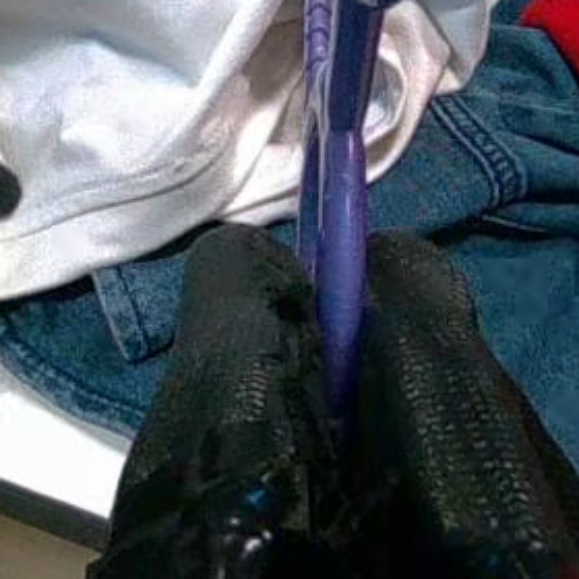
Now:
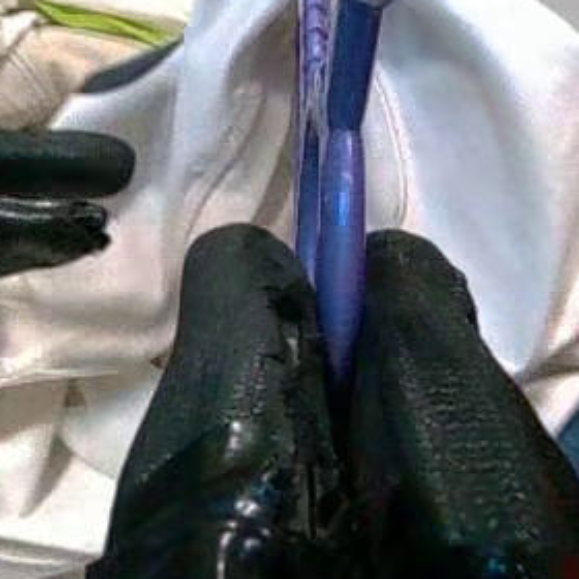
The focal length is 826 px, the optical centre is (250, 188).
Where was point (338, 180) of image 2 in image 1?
moved
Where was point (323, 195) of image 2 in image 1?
on the gripper
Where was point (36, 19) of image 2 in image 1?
out of view
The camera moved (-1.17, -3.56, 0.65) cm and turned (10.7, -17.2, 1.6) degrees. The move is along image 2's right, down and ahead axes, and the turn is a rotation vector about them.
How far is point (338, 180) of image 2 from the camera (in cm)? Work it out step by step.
In image 1: it moved, so can't triangulate
Depth ≈ 8.9 cm
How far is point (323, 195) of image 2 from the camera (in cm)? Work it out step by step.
In image 1: it moves with the camera, so can't triangulate
Depth ≈ 8.9 cm
